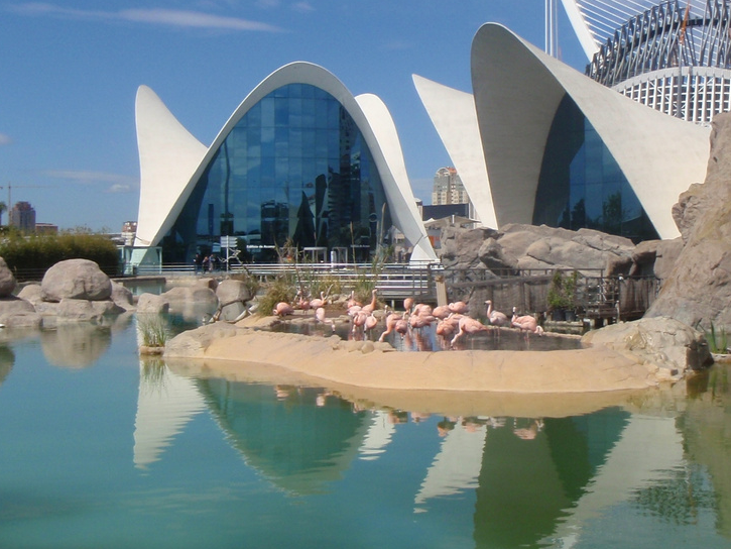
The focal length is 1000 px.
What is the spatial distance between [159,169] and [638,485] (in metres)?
34.4

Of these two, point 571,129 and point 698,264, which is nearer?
point 698,264

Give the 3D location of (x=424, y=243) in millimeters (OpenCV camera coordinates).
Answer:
(2175, -1127, 36021)

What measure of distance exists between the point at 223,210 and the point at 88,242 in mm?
7660

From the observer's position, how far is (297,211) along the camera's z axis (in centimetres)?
3820

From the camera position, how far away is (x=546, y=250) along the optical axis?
24.7 meters

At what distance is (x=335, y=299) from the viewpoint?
67.2ft

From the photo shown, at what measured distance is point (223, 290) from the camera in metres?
22.3

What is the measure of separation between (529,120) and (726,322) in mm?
14429

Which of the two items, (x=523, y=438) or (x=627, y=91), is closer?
(x=523, y=438)

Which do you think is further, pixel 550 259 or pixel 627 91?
pixel 627 91

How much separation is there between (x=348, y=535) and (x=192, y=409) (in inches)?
202

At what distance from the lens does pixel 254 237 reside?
38198 millimetres

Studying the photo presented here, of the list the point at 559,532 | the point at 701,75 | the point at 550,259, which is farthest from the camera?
the point at 701,75

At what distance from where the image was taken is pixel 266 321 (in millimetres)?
17068

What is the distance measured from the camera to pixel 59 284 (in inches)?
997

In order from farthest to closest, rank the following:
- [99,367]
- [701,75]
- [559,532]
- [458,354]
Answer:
[701,75]
[99,367]
[458,354]
[559,532]

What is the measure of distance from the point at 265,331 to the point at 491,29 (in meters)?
15.8

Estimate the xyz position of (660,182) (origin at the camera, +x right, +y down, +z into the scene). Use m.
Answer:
(7.63, -2.37, 25.02)

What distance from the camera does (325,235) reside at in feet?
126

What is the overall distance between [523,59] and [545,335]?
16475mm

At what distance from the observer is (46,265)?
30.6 meters

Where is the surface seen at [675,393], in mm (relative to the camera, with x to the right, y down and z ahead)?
(3632, 1394, 11491)
